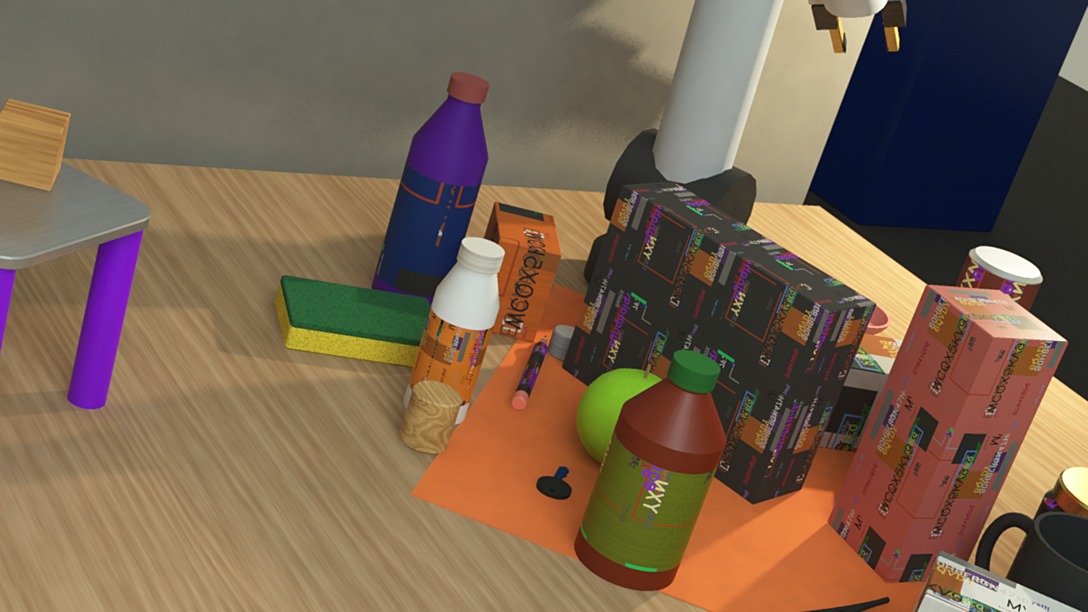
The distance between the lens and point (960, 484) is 1191 mm.
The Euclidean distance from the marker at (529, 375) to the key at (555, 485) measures 141 mm.
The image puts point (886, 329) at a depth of 1650 mm.
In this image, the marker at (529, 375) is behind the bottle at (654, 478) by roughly 238 mm.
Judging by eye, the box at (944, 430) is 1167 mm from the camera.
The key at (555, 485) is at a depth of 1192 mm.
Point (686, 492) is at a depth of 1082 mm.
